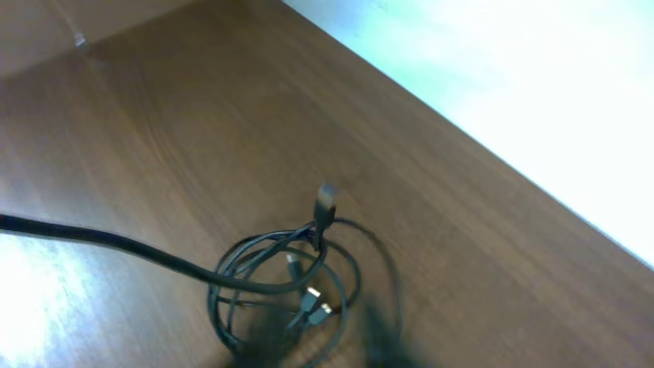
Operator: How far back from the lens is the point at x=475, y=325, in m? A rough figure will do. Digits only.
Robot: 0.39
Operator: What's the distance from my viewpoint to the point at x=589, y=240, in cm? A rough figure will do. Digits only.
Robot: 45
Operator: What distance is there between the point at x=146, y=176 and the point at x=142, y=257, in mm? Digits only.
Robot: 139
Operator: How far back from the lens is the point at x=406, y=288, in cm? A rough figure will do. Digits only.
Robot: 42
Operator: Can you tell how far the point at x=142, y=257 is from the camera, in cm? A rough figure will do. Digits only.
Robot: 44
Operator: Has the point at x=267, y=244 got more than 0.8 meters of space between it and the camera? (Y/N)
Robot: N
